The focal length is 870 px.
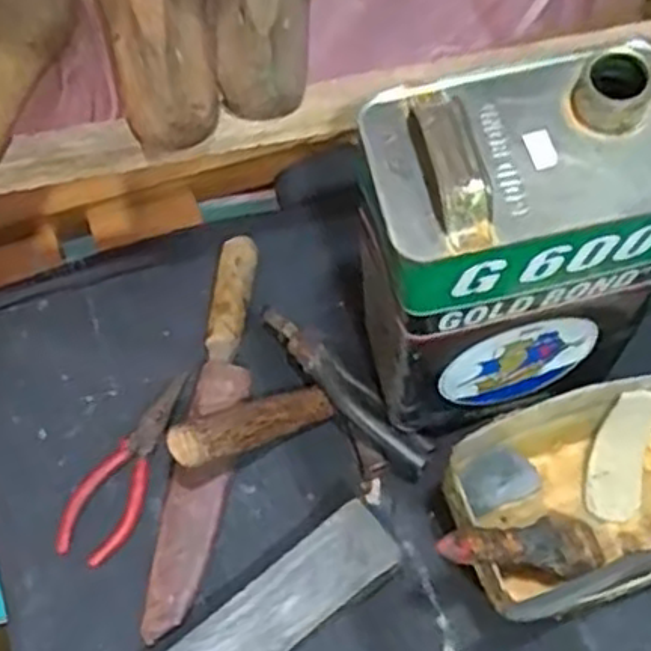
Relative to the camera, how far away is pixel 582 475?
603 mm

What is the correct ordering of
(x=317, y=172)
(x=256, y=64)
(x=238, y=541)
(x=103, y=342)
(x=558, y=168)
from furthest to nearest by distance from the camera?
(x=317, y=172)
(x=103, y=342)
(x=238, y=541)
(x=256, y=64)
(x=558, y=168)

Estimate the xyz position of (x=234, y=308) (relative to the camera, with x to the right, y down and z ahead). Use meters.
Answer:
(-0.068, -0.012, 0.654)

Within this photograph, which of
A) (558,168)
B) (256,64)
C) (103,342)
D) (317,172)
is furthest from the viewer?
(317,172)

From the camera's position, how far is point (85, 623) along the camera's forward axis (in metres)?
0.559

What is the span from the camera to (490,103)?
0.465 m

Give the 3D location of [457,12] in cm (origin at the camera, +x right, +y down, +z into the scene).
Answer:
(15.3, -36.0, 104.7)

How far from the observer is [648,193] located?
430 millimetres

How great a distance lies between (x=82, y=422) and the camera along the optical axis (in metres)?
0.631

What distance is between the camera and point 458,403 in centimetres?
58.4

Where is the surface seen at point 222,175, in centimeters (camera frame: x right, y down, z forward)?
(-8.6, -12.4, 74.0)

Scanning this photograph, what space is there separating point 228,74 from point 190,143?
0.148 ft

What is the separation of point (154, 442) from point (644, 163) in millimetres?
366

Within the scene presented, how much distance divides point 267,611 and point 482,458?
6.84 inches

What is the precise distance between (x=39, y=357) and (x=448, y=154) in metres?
0.378

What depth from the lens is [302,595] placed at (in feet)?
1.765

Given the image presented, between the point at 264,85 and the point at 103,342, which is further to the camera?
the point at 103,342

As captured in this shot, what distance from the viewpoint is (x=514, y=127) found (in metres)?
0.456

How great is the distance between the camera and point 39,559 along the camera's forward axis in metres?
0.577

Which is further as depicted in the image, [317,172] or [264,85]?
[317,172]

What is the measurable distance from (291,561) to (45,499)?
0.596 feet

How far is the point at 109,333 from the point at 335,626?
281 mm

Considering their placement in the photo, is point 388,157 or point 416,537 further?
point 416,537
